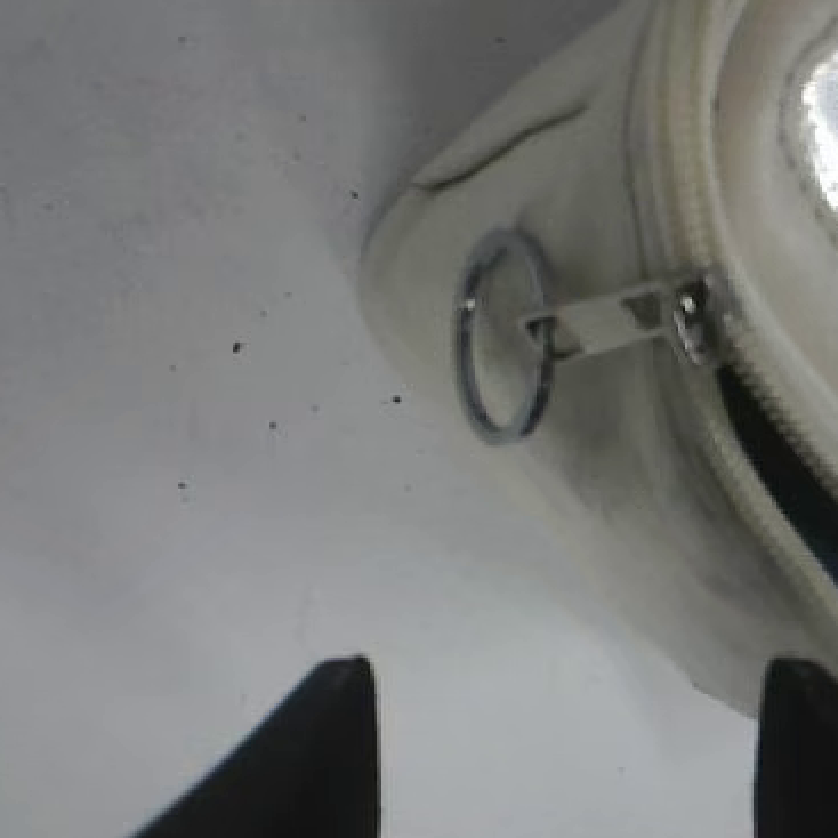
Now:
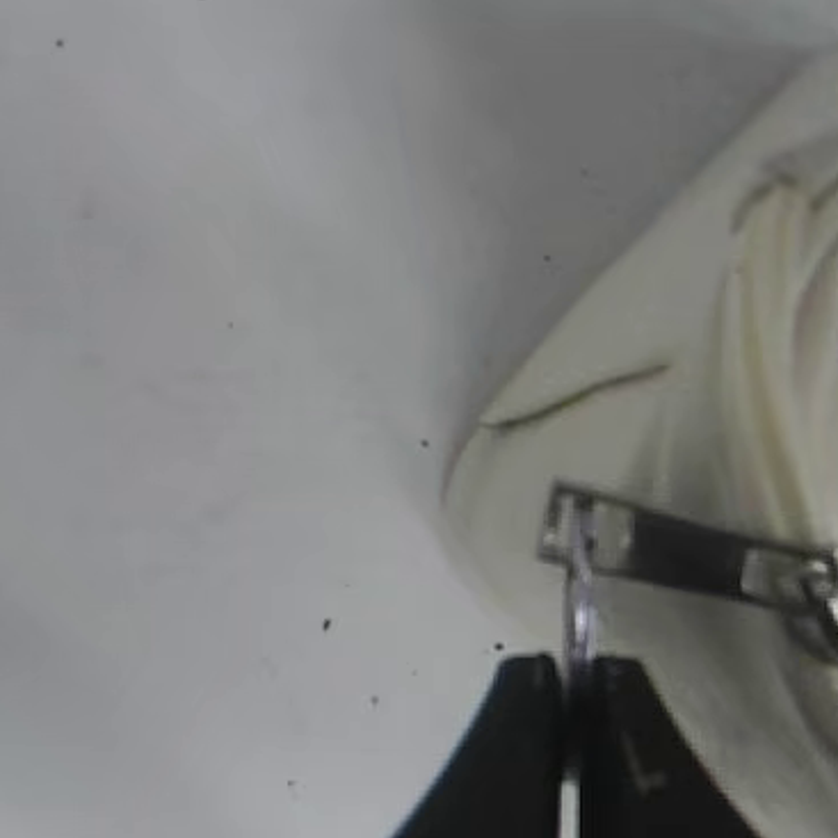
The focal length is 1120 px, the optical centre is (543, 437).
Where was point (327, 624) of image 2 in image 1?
[237, 347]
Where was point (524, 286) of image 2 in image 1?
[478, 56]
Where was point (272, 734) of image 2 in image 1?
[167, 446]
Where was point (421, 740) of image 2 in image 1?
[311, 478]
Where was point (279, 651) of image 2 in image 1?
[184, 369]
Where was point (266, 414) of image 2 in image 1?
[199, 131]
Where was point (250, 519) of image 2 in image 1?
[170, 234]
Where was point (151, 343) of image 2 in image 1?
[90, 33]
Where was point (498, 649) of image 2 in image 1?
[396, 402]
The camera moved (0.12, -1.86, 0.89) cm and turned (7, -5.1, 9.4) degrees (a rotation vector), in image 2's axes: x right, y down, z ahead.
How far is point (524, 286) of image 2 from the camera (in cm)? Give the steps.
Same point in image 1: (478, 56)
Lens distortion: small
With the camera's turn undone = (478, 56) rotated by (-7, 5.1, -9.4) degrees = (530, 211)
Disparity in y = 211 - 286 = -75 px
Pixels from centre = 211 - 437 = -226 px
Depth = (focal length · move down - pixels from centre · move ahead) / disparity = (1120 · (-1.86) - (-226) · 0.89) / (-75) = (-2083.2 - (-201.14)) / (-75) = -1882.06 / (-75) = 25.1 cm
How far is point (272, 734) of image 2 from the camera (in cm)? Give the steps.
Same point in image 1: (167, 446)
Lens distortion: small
With the camera's turn undone = (167, 446) rotated by (-7, 5.1, -9.4) degrees = (289, 634)
Disparity in y = 634 - 734 = -100 px
Pixels from centre = 634 - 437 = 197 px
Depth = (focal length · move down - pixels from centre · move ahead) / disparity = (1120 · (-1.86) - 197 · 0.89) / (-100) = (-2083.2 - 175.33) / (-100) = -2258.53 / (-100) = 22.6 cm
